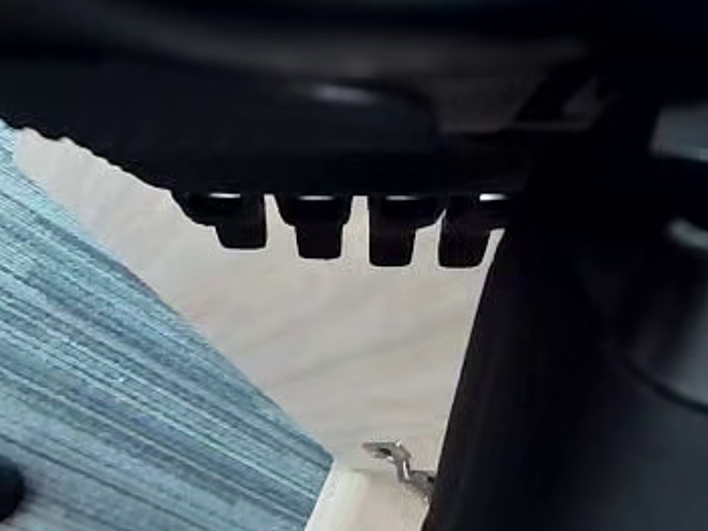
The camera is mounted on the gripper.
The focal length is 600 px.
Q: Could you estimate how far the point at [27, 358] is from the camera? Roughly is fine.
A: That's 54 cm.
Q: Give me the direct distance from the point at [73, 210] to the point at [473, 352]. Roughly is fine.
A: Approximately 54 cm.
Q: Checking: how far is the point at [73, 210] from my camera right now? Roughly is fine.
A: Approximately 53 cm.
